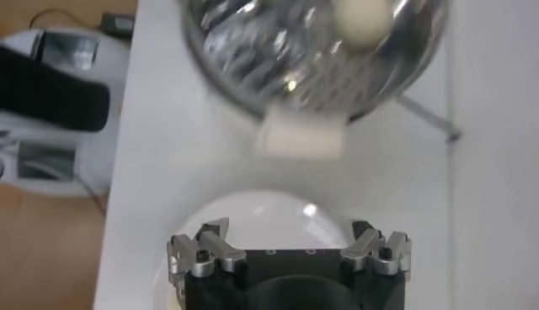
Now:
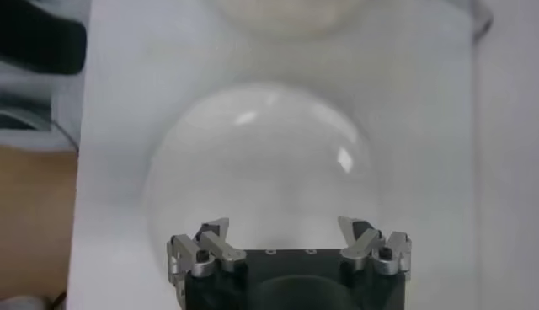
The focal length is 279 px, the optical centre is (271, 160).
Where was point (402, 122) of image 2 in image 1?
[382, 218]
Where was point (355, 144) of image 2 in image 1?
[337, 242]
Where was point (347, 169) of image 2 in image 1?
hidden
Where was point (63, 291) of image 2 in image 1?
out of view
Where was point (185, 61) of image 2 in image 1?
[194, 166]
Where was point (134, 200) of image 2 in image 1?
[144, 288]
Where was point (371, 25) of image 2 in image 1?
[356, 131]
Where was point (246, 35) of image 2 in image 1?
[246, 143]
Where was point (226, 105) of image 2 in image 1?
[227, 208]
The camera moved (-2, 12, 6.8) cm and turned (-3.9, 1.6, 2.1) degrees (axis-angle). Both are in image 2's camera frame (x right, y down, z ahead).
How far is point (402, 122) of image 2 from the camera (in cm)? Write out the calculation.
Same point in image 1: (382, 218)
Lens distortion: small
Without the rotation = (382, 218) rotated by (3.9, -1.6, -2.1) degrees = (374, 194)
Disparity in y = 194 - 122 = 72 px
Pixels from centre = 194 - 160 = 34 px
Depth = (focal length × move down - pixels from centre × move ahead) / disparity = (279 × 12 - 34 × 6.8) / 72 = (3348 - 231.2) / 72 = 3116.8 / 72 = 43.3 cm
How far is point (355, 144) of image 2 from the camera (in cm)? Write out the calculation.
Same point in image 1: (337, 242)
Lens distortion: small
Without the rotation = (337, 242) rotated by (3.9, -1.6, -2.1) degrees = (330, 219)
Disparity in y = 219 - 144 = 75 px
Pixels from centre = 219 - 160 = 59 px
Depth = (focal length × move down - pixels from centre × move ahead) / disparity = (279 × 12 - 59 × 6.8) / 75 = (3348 - 401.2) / 75 = 2946.8 / 75 = 39.3 cm
